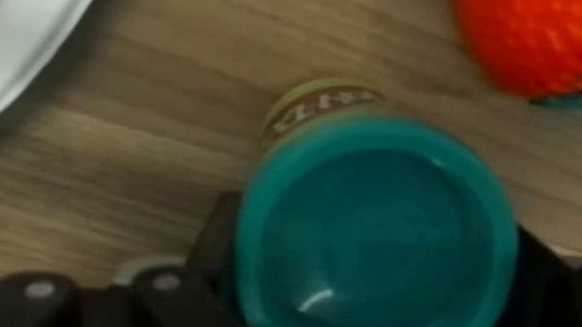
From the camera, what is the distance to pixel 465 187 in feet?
0.473

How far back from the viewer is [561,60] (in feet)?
0.475

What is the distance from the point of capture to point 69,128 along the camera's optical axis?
190mm

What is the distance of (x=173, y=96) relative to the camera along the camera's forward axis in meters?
0.187

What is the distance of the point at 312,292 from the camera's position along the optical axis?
0.510ft

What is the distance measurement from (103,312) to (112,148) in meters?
0.077

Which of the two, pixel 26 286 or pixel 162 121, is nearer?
pixel 26 286

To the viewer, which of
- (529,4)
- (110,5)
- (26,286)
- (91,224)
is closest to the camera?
(26,286)

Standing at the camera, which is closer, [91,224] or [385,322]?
[385,322]

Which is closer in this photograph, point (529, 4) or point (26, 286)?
point (26, 286)

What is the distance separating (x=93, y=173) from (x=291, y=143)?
0.237 feet

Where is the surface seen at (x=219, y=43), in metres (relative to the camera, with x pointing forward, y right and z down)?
(0.183, -0.017, -0.028)

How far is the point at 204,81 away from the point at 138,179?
0.031 meters

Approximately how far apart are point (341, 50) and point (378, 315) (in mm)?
63

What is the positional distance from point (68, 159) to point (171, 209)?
0.029 metres

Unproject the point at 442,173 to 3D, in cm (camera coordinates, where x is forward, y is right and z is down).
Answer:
(14.6, 2.7, 0.2)

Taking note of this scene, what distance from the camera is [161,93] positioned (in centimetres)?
18.7

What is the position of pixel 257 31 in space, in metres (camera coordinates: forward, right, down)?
(0.182, -0.008, -0.031)

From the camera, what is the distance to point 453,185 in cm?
14.7

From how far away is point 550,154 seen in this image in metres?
0.196

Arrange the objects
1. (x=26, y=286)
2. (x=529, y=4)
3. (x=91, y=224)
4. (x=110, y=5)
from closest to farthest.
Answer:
(x=26, y=286) → (x=529, y=4) → (x=110, y=5) → (x=91, y=224)

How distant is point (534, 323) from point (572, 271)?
17mm

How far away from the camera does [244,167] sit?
0.640ft
